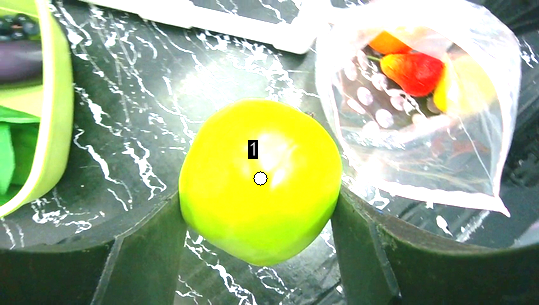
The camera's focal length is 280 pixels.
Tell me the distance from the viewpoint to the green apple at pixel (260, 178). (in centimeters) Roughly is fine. roughly 10cm
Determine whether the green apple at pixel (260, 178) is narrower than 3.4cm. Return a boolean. false
